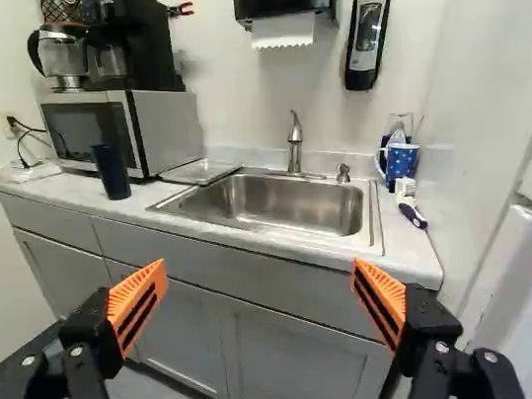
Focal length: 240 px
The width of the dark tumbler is seven centimetres.
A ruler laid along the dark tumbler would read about sixteen centimetres.
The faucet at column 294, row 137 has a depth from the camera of eighty-nine centimetres.
